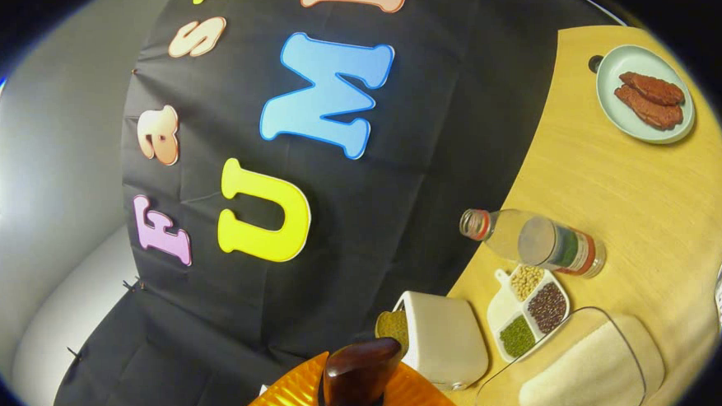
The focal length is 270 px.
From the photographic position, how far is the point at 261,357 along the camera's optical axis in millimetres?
807

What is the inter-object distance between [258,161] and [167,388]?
138.3 cm

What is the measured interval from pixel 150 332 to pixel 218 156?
106.8 cm

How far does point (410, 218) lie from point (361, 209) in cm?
13.7

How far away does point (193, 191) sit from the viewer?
2.654 ft

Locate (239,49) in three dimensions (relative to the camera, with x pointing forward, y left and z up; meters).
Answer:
(0.616, 0.351, 0.549)

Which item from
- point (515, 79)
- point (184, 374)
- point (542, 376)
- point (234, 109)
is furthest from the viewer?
point (184, 374)

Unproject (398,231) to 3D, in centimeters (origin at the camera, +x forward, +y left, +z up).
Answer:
(72.9, -10.3, -8.9)

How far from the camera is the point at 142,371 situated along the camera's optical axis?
2.453 ft

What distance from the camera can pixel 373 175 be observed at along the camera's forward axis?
689mm

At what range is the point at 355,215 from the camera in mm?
734

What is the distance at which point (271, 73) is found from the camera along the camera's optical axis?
63.5 cm

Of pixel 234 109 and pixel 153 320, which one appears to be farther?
pixel 153 320

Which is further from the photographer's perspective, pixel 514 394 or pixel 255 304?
pixel 255 304

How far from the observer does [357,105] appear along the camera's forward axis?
24.84 inches

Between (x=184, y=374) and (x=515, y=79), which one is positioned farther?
(x=184, y=374)

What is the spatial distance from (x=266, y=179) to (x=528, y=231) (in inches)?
27.22

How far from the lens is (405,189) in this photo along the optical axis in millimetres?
686

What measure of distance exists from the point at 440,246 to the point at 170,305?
43.97 inches

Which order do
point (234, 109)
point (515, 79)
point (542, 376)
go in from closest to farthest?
point (542, 376) < point (515, 79) < point (234, 109)

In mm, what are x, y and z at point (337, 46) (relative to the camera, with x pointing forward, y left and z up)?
(577, 53, 469)

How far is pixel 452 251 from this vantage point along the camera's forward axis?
71.8 centimetres

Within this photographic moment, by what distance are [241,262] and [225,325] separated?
14.19 inches
